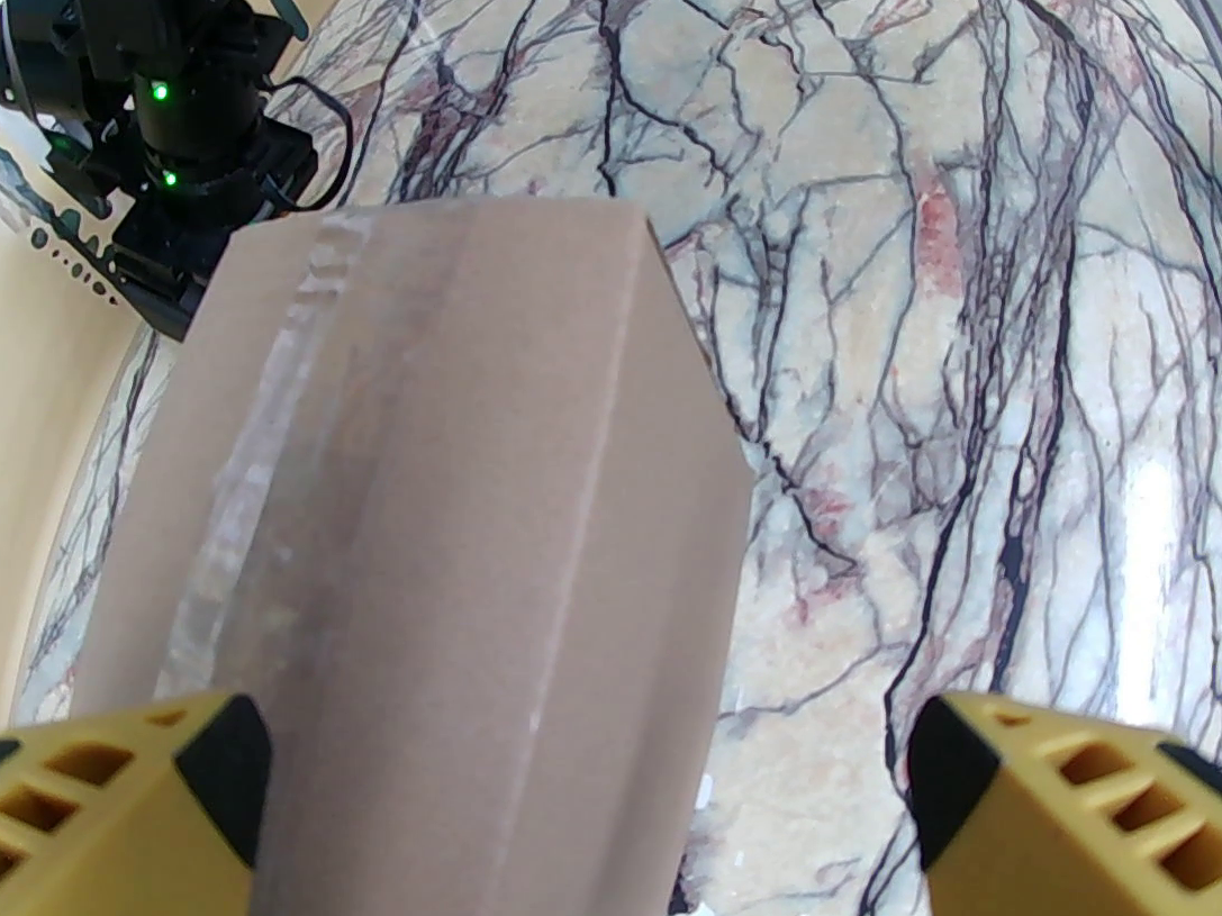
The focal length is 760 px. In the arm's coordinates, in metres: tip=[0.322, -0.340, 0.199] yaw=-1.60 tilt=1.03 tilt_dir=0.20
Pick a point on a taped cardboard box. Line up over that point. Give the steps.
Taped cardboard box: pixel (437, 507)
Spot straight below the gripper: (737, 738)
Offset right in the picture ≈ -0.028 m
Offset up in the picture ≈ 0.040 m
Picture right, in the arm's axes = (cos(yaw), sin(yaw)) = (cos(-1.60), sin(-1.60)) = (-0.029, -1.000)
Picture up, in the arm's axes = (-sin(yaw), cos(yaw)) = (1.000, -0.029)
Move = offset right · picture right + offset up · picture up = -0.028 · (-0.029, -1.000) + 0.040 · (1.000, -0.029) = (0.041, 0.027) m
Target = tip + move = (0.322, -0.340) + (0.041, 0.027) = (0.363, -0.313) m
Distance to move = √(0.041² + 0.027²) = 0.049 m
Lined up already (within 0.02 m)? 0.049 ≥ 0.02, so no
